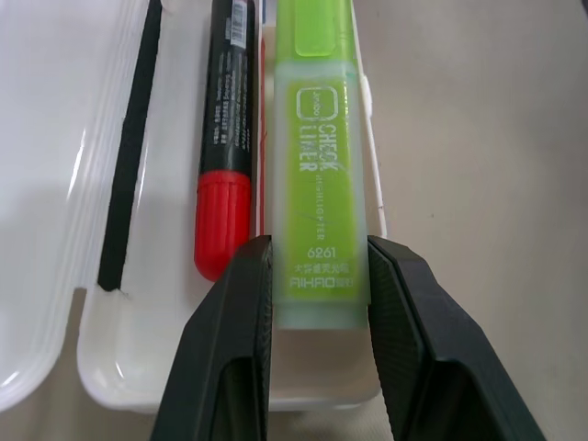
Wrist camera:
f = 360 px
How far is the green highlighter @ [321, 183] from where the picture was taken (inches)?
It's about 3.8 in away.
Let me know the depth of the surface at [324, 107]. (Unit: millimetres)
Approximately 102 mm.
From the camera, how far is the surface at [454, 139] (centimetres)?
Close to 13.3 cm.
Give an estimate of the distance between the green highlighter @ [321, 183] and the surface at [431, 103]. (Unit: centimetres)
That's roughly 6.9 cm.
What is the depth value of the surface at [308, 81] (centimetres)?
10.6 cm.
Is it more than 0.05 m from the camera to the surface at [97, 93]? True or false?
true
